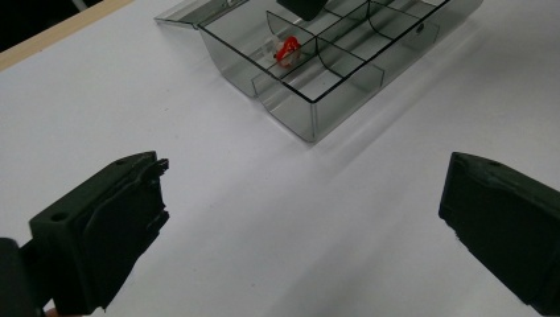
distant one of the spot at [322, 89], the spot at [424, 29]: The spot at [322, 89]
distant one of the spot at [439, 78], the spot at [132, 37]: The spot at [132, 37]
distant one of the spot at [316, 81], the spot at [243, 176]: The spot at [316, 81]
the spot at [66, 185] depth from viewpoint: 20.3 cm
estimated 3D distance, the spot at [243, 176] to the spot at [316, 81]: 9.5 cm
